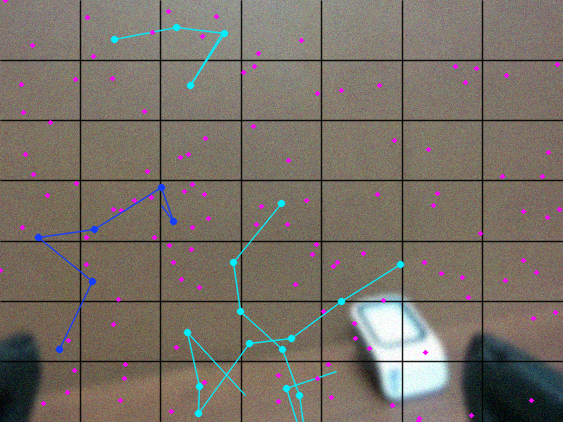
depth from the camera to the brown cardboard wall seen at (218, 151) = 61.3 cm
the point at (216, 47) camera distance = 58.5 cm
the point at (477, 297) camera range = 71.6 cm
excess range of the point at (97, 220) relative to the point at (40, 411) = 53.1 cm
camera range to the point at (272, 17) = 58.7 cm
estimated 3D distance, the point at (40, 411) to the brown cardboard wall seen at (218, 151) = 55.1 cm
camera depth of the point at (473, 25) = 63.0 cm
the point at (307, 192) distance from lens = 64.2 cm
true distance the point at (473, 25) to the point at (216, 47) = 39.1 cm
